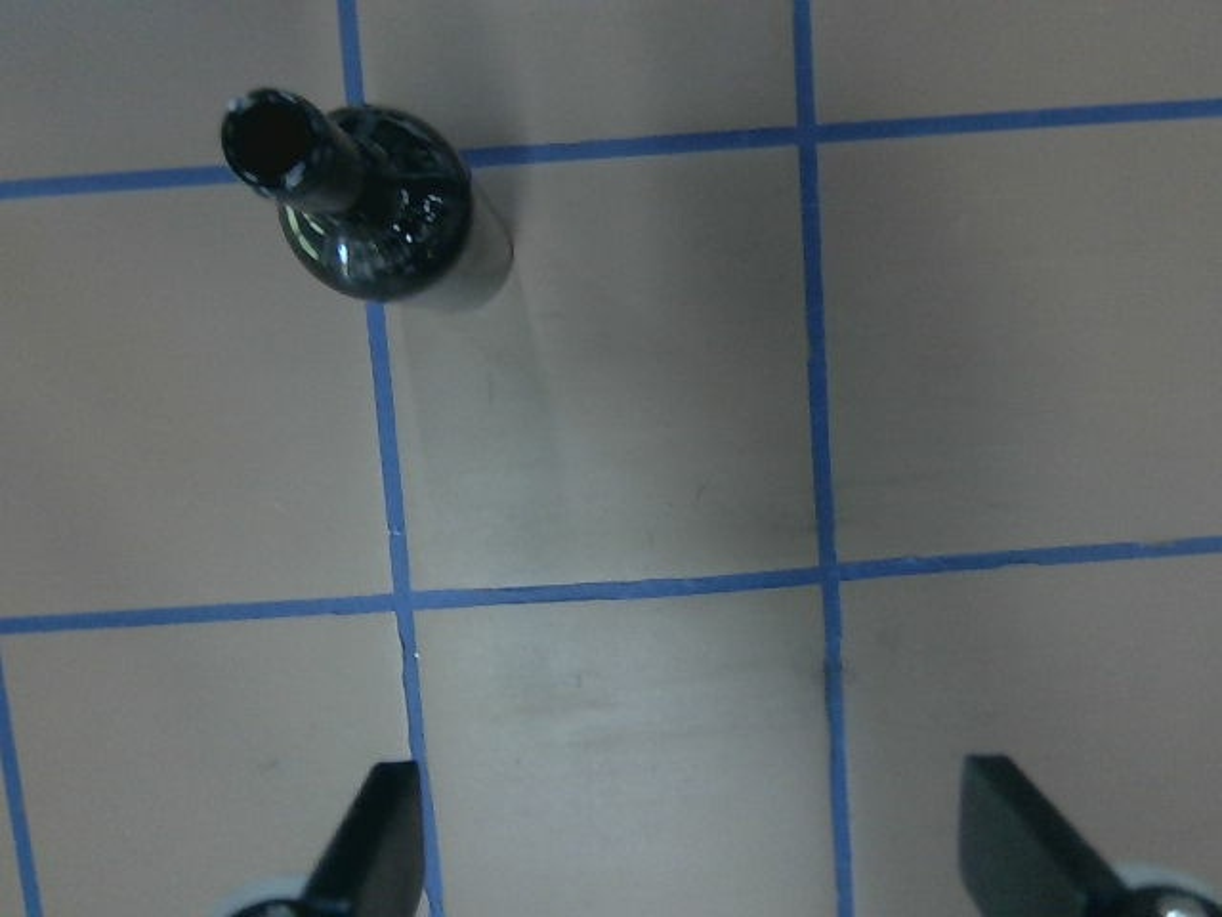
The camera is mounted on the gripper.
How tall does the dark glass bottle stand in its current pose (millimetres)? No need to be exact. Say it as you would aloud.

Two hundred forty-nine millimetres

